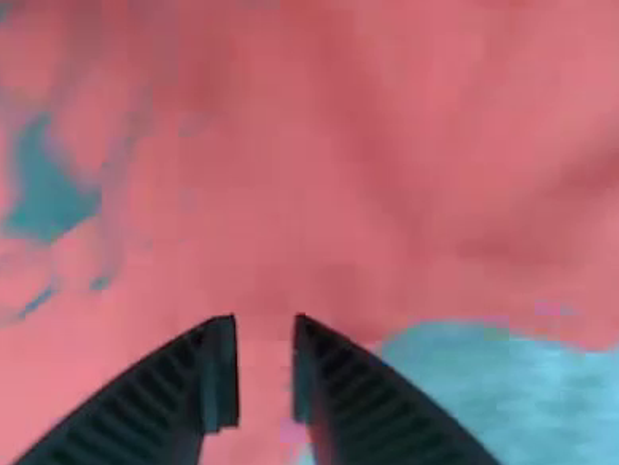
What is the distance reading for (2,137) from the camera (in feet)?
0.58

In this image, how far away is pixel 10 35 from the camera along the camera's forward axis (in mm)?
167

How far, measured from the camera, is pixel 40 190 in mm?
182

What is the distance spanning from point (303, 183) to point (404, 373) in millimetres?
63

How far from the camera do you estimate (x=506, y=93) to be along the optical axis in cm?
17.5

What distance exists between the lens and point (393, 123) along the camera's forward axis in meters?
0.18

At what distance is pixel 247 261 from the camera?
0.19 meters

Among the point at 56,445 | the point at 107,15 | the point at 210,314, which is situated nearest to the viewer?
the point at 56,445

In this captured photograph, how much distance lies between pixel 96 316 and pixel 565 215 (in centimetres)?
12.7

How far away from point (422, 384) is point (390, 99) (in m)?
0.08

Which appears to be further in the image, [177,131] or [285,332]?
[285,332]

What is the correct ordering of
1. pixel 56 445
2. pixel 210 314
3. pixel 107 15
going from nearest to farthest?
pixel 56 445
pixel 107 15
pixel 210 314

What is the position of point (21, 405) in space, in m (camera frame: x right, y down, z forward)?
(-0.083, 0.050, 0.206)

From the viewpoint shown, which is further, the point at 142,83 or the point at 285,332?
the point at 285,332

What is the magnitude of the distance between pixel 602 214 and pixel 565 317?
0.099ft

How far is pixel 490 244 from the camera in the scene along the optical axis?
190mm

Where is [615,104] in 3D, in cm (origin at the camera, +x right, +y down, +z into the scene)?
(7.4, -3.1, 17.7)

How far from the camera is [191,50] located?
16.9 centimetres

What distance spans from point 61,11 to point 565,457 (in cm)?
18.4

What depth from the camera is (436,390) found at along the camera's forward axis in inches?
8.13

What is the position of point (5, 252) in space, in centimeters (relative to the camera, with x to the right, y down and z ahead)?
(-8.1, 0.5, 18.8)
